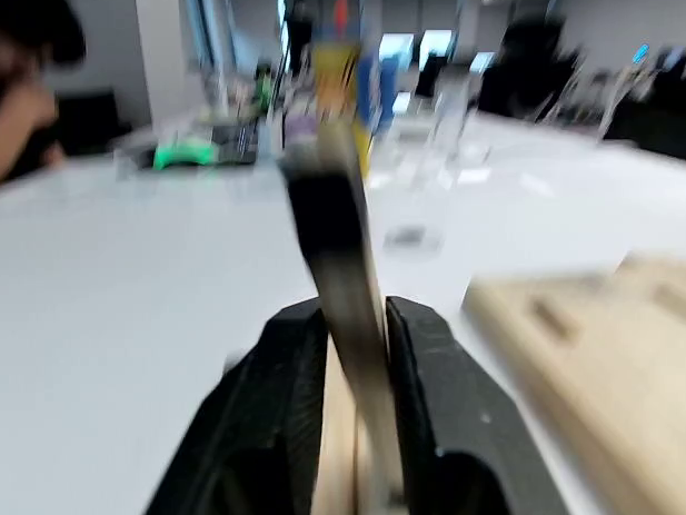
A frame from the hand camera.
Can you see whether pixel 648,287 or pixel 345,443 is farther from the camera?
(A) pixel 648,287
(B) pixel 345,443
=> (A)
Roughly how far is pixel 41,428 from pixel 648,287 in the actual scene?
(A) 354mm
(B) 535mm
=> (A)
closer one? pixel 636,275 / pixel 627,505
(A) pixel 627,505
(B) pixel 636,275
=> (A)
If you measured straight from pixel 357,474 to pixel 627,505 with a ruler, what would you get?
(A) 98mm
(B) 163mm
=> (A)
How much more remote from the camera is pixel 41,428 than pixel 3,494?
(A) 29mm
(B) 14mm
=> (A)
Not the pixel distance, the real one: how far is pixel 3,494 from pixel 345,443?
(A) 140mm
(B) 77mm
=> (A)
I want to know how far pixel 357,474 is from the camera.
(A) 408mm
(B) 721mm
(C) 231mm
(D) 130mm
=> (D)
